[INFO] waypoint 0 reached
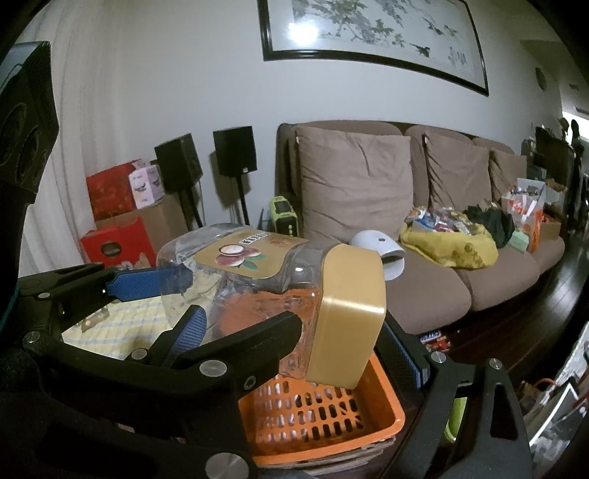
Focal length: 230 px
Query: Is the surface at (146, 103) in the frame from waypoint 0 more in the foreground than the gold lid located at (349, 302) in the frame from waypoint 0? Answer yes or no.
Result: No.
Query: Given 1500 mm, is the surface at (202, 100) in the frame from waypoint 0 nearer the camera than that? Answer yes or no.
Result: Yes.
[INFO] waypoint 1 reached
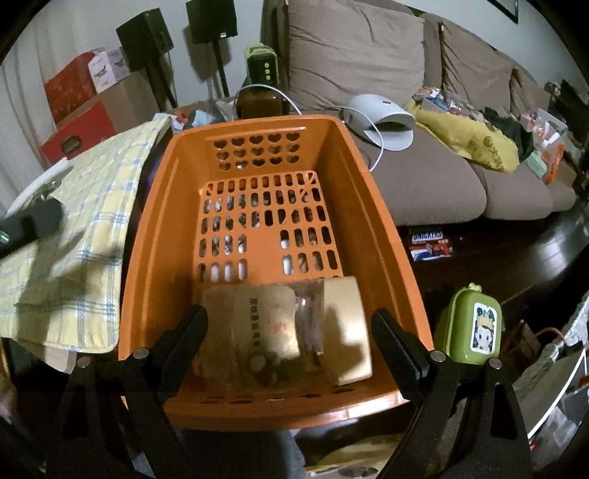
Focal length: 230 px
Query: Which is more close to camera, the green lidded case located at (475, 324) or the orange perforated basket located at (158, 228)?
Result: The orange perforated basket.
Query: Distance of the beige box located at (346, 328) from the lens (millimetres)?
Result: 155 mm.
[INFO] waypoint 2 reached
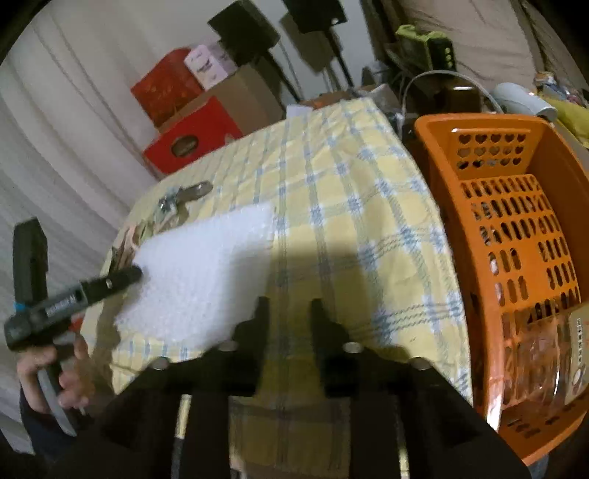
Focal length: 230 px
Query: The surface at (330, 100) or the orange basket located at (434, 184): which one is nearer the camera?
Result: The orange basket located at (434, 184).
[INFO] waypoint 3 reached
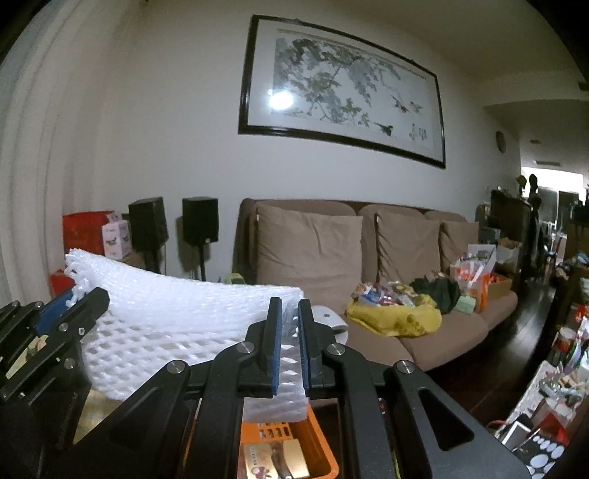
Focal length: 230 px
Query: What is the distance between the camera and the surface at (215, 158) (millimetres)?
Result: 1150 mm.
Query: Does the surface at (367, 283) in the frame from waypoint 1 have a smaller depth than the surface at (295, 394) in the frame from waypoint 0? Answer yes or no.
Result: Yes.
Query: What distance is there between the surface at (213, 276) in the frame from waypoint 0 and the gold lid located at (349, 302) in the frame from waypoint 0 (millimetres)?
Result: 66 mm.
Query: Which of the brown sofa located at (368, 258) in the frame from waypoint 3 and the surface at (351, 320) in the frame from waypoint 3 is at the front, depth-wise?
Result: The surface at (351, 320) in the frame from waypoint 3.
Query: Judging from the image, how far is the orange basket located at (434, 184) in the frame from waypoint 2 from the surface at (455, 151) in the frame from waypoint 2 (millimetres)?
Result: 87 mm.
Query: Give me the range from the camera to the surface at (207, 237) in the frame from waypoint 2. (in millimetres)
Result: 204 mm.
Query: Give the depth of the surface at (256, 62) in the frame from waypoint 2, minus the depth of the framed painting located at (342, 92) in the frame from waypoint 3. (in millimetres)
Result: -568 mm.
